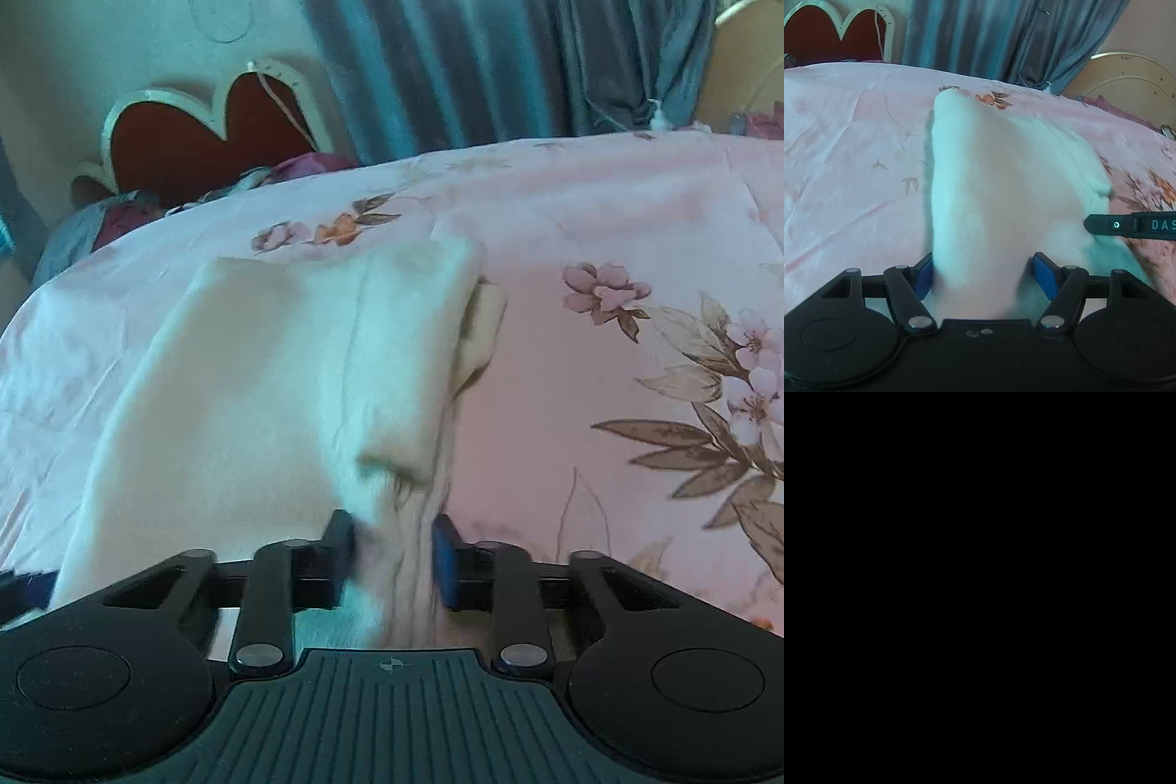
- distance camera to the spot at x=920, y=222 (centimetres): 17.5
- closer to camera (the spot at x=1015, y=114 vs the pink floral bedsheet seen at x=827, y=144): pink floral bedsheet seen at x=827, y=144
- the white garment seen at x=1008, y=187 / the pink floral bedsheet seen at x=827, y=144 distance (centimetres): 20.9
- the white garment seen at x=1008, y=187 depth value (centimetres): 17.4
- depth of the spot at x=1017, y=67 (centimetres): 133.8
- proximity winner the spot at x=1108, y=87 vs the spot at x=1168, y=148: spot at x=1168, y=148
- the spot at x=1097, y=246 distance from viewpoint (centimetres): 17.2
